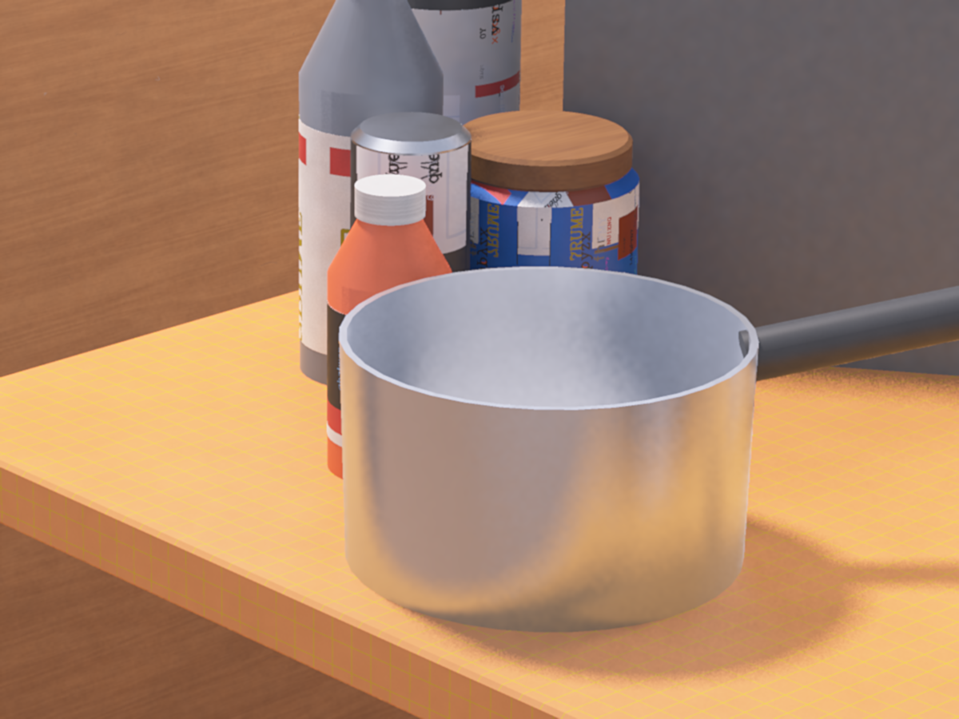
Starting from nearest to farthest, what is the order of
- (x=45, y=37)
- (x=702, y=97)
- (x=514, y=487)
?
(x=514, y=487) → (x=702, y=97) → (x=45, y=37)

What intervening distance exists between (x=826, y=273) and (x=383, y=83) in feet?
0.756

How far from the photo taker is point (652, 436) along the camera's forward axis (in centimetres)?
157.8

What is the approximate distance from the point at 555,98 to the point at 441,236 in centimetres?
74.8

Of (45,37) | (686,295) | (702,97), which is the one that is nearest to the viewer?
(686,295)

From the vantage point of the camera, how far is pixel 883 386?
1.863 metres

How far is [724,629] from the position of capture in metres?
1.604

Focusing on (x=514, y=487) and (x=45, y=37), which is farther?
(x=45, y=37)

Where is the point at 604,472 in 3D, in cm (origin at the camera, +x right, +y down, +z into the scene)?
(4.9, 4.4, 157.6)

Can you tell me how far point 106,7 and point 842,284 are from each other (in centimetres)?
54.5

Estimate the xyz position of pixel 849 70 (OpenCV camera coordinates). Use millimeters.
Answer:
(168, -131, 1837)

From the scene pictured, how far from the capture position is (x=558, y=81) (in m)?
2.506

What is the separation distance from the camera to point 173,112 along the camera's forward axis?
7.515 feet

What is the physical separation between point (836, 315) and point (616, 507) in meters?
0.137

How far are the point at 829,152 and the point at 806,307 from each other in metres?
0.076

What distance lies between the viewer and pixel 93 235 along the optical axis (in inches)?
89.46

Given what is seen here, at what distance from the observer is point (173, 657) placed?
2.403 m

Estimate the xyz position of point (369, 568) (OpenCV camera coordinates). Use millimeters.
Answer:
(-44, 84, 1633)

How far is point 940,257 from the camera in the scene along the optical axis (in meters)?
1.859

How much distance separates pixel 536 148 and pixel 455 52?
0.120 meters

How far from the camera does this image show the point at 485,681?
61.30 inches

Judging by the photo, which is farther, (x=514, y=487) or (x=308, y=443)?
(x=308, y=443)
